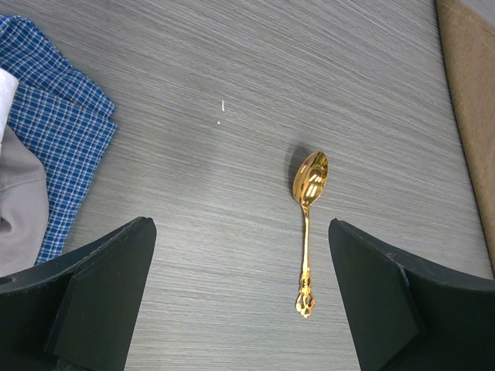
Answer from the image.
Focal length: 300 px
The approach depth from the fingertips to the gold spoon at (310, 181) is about 5.1 in.
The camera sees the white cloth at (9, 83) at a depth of 8.2 in.
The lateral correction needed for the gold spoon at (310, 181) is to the right.
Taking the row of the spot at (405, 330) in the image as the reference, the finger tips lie above it.
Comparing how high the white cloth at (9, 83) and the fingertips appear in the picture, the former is higher.
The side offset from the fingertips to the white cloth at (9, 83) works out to 6.4 in to the left.
